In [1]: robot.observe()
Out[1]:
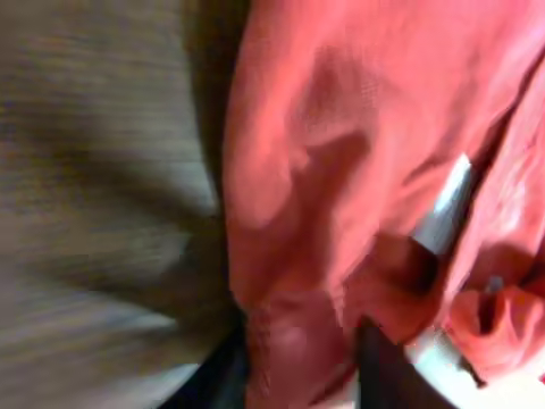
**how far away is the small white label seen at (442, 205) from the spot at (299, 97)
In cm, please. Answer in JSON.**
{"estimate_cm": 6.5}

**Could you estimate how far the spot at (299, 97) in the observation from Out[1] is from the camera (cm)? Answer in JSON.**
{"estimate_cm": 7.3}

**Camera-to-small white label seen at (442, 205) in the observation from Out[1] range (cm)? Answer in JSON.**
{"estimate_cm": 11.1}

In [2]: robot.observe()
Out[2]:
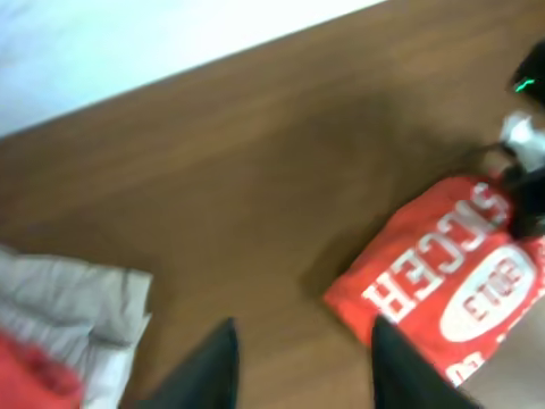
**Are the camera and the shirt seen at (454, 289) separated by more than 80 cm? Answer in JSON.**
{"estimate": false}

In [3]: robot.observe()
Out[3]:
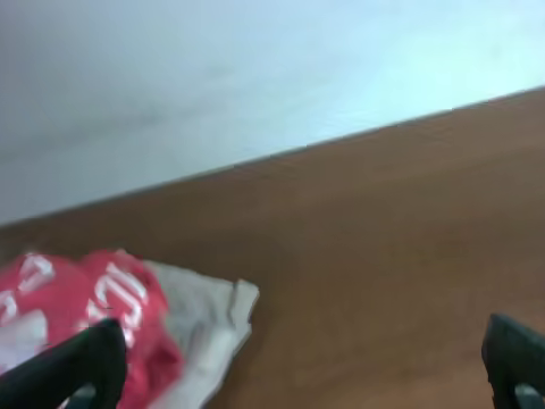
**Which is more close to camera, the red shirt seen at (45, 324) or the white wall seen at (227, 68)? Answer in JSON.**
{"estimate": "red shirt"}

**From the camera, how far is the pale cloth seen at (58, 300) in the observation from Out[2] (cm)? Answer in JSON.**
{"estimate_cm": 47.8}

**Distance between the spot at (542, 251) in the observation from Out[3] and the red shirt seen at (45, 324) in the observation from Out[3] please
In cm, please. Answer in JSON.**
{"estimate_cm": 48.6}

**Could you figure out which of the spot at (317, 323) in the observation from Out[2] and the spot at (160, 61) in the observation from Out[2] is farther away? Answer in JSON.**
{"estimate": "spot at (160, 61) in the observation from Out[2]"}

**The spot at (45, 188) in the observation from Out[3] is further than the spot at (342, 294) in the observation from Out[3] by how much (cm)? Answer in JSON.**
{"estimate_cm": 24.2}

